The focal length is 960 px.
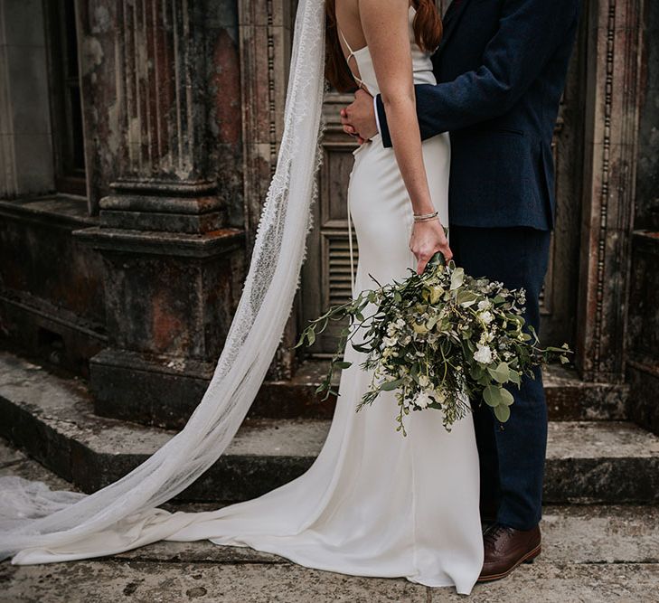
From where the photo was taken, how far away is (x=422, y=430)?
3244 mm

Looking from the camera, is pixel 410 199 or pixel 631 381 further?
pixel 631 381

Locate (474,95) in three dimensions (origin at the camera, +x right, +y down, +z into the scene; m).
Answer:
(0.45, -0.64, 2.95)

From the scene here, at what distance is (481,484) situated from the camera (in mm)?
3535

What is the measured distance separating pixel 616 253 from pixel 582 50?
888mm

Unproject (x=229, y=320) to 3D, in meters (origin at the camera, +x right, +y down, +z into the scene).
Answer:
(-0.45, 0.09, 4.29)

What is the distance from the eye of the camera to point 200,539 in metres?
3.56

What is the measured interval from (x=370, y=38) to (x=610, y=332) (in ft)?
6.21

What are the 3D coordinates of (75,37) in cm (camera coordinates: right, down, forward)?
(-145, -150, 544)

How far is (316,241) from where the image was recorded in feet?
14.6

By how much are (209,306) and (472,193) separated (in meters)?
1.48

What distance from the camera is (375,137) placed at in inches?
126

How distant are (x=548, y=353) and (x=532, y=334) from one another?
6.6 inches

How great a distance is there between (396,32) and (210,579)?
1.93m

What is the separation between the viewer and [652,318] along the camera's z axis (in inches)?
161

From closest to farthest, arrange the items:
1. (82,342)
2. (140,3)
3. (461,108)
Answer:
(461,108)
(140,3)
(82,342)

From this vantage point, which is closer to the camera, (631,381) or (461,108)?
(461,108)

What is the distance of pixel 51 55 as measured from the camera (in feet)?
18.4

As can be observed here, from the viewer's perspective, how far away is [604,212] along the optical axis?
4051mm

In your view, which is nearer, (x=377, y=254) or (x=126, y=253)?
(x=377, y=254)

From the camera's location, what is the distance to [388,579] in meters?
3.27

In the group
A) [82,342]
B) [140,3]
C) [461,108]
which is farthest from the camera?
[82,342]

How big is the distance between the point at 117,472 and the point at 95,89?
1.79 metres
